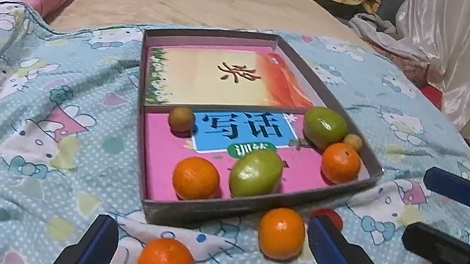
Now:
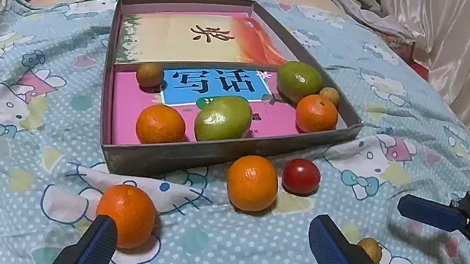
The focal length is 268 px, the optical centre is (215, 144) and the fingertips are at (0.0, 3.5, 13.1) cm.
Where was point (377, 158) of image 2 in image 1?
[394, 203]
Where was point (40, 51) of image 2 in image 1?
[68, 87]
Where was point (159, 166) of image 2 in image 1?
[195, 217]
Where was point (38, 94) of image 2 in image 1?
[69, 133]
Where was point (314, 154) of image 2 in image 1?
[337, 203]
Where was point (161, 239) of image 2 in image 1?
out of view
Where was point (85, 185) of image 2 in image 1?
[124, 234]
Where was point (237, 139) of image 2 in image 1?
[269, 195]
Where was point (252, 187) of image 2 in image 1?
[282, 239]
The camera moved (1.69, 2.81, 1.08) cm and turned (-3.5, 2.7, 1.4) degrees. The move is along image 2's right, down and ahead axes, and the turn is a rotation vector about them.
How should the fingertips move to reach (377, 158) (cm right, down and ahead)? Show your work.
Match in image 1: (394, 203)
Lens distortion: too large to triangulate
Estimated depth ~ 22.8 cm
Right of the camera ~ 15.8 cm
Down from the camera ~ 1.4 cm
Offset = (right, down, depth) - fingertips = (15.8, 1.4, 22.8) - (0.0, 3.5, 13.1) = (15.8, -2.1, 9.7) cm
Would the fingertips close on that exact spot? no
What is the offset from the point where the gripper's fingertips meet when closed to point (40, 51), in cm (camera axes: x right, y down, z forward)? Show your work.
Match in image 1: (68, 87)
Lens distortion: too large to triangulate
Estimated depth ~ 23.9 cm
Right of the camera ~ -19.6 cm
Down from the camera ~ -10.4 cm
Offset = (right, down, depth) - fingertips = (-19.6, -10.4, 23.9) - (0.0, 3.5, 13.1) = (-19.6, -13.9, 10.8) cm
Would the fingertips close on that exact spot? no
